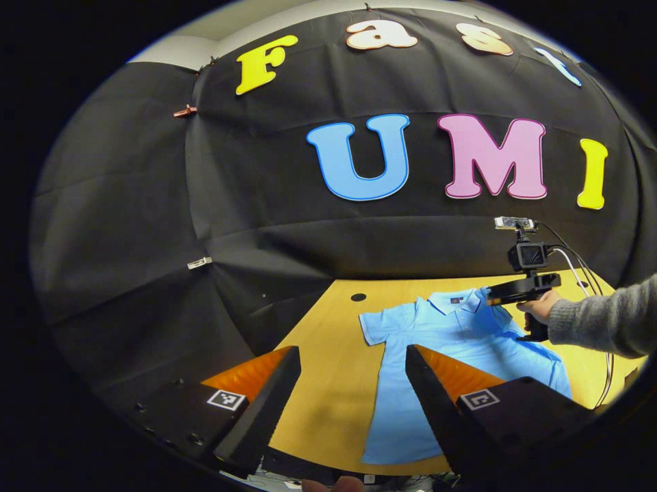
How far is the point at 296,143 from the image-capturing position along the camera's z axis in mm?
641

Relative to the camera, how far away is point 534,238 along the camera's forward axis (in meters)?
0.49

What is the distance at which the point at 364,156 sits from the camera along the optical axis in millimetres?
598

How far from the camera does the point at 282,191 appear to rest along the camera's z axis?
0.73m

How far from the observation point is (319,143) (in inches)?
24.45

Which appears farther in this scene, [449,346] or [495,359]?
[449,346]

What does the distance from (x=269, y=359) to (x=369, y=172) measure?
0.62 m

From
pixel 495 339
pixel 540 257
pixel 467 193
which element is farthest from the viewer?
pixel 467 193

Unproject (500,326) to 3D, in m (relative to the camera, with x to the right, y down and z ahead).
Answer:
(0.423, 0.230, 0.385)

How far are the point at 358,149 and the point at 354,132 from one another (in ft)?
0.20

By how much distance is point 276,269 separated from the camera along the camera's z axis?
82.6cm

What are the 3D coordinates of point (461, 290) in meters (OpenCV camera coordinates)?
(0.440, 0.168, 0.618)

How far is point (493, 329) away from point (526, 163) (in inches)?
21.86

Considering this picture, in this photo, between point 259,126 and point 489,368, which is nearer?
point 489,368

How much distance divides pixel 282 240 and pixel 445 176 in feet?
1.99

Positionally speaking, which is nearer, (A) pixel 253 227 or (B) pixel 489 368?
(B) pixel 489 368

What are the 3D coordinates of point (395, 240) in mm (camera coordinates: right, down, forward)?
(220, -20, 700)

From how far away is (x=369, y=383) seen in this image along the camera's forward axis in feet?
1.13

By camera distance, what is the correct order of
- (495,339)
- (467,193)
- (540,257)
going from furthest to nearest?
(467,193) > (495,339) > (540,257)

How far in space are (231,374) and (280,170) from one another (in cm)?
71.6

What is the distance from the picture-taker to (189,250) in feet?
2.17

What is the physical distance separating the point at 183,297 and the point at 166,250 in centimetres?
18.8

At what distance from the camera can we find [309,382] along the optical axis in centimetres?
37.0
